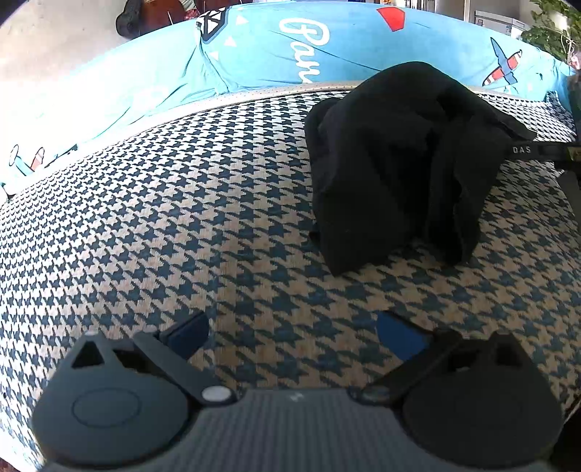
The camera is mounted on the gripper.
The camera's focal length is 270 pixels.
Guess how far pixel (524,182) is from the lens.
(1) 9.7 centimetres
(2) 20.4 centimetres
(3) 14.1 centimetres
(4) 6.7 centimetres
2
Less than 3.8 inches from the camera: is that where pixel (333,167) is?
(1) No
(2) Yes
1
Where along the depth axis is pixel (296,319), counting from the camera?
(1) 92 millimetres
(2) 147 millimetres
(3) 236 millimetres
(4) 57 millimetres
2
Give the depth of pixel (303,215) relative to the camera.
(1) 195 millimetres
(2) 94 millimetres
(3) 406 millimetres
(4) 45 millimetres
1
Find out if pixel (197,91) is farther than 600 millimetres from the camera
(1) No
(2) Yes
1
